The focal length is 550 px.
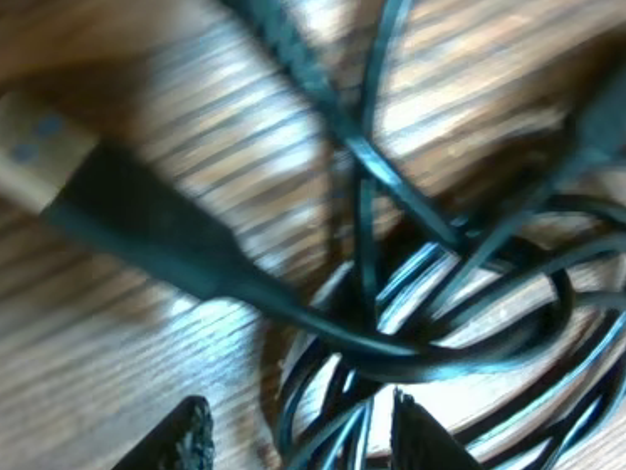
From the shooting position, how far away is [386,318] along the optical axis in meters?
0.12

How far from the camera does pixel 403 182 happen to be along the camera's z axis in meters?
0.10

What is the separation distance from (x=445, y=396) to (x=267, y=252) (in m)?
0.08

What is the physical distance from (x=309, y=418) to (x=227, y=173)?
0.07 m

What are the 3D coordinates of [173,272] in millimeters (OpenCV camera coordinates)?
(-21, 6, 82)

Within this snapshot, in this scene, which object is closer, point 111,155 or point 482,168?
point 111,155

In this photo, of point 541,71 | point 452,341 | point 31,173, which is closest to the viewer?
point 31,173

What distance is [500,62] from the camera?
99 mm

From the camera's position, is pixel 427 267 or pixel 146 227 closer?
pixel 146 227

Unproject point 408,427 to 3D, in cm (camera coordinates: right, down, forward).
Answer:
(1.4, 2.9, 8.3)

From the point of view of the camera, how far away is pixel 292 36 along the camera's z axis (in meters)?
0.08

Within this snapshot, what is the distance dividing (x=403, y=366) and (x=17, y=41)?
3.25 inches

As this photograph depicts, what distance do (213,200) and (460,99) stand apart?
0.05m

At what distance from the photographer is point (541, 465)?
18.8 centimetres

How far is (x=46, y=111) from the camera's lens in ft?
0.25

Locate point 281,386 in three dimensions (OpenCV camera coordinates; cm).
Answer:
(-0.7, 3.5, 12.6)

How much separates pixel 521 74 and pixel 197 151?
0.06m

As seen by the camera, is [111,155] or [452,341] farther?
[452,341]

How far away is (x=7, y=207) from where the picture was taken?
82 mm

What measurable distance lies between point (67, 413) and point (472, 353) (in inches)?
3.26

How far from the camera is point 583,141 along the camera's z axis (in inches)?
4.11

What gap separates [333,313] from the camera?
0.12 metres

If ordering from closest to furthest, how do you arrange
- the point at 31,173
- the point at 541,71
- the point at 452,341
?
the point at 31,173 → the point at 541,71 → the point at 452,341
